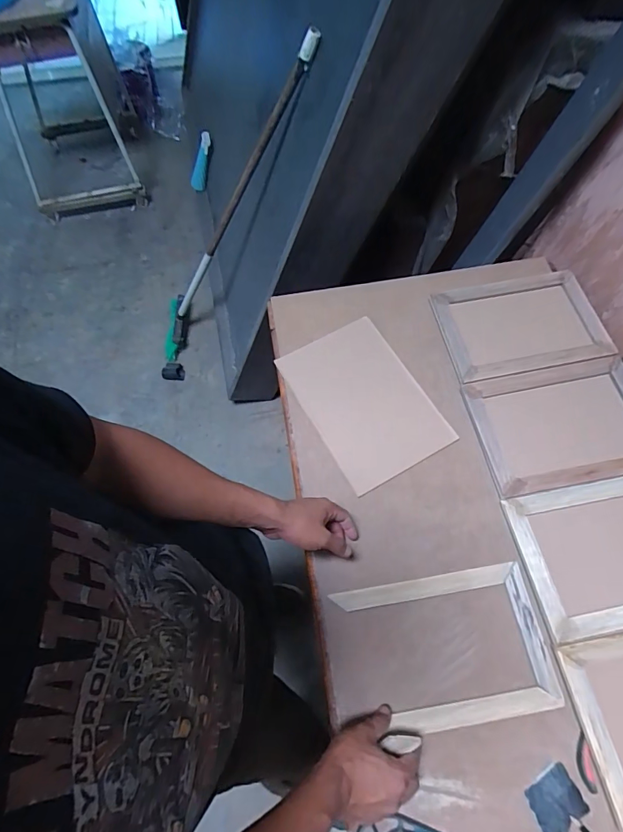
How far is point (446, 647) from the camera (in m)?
0.60
